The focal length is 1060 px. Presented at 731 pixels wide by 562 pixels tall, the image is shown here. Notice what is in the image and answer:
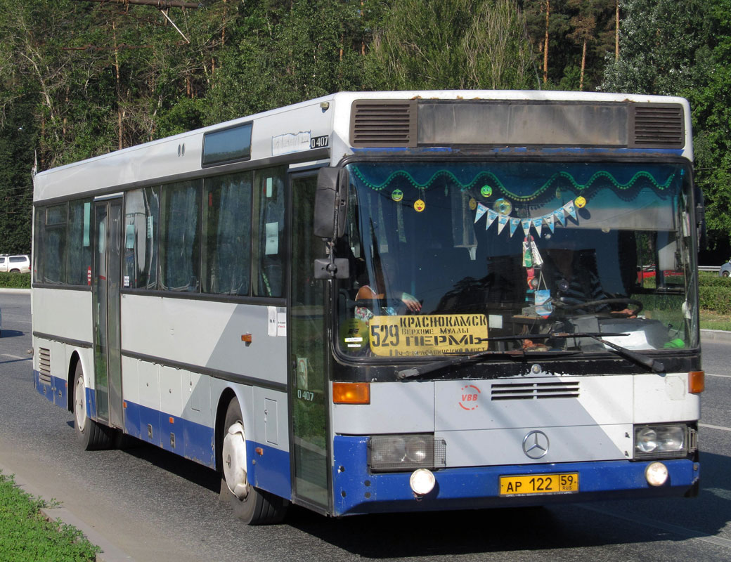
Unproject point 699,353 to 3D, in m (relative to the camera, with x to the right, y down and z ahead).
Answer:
(2.07, 0.45, 6.54)

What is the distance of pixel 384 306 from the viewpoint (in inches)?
243

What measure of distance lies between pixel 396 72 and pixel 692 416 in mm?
33535

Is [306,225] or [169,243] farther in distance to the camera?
[169,243]

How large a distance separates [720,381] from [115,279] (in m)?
9.44

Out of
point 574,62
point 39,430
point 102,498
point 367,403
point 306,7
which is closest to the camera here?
point 367,403

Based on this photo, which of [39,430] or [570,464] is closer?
[570,464]

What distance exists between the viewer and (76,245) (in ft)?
40.4

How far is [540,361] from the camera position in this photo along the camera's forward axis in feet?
20.5

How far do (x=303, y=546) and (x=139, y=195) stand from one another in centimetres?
443

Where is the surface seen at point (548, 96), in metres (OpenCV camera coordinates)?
(1.16, -1.17, 6.68)

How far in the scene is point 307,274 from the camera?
682cm

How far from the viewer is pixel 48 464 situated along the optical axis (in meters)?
10.8

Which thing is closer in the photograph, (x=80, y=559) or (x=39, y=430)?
(x=80, y=559)

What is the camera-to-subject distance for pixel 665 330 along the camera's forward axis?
6.56m

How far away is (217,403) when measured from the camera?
8273 millimetres

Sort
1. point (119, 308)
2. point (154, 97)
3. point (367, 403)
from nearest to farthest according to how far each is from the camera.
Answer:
point (367, 403)
point (119, 308)
point (154, 97)

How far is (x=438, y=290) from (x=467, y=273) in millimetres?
202

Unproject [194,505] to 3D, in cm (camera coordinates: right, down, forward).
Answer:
(-141, 184, 868)

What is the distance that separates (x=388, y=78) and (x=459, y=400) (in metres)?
33.4

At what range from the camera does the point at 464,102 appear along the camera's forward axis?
6.55m

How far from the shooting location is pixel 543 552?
22.2 ft

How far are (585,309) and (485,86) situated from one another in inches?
1299
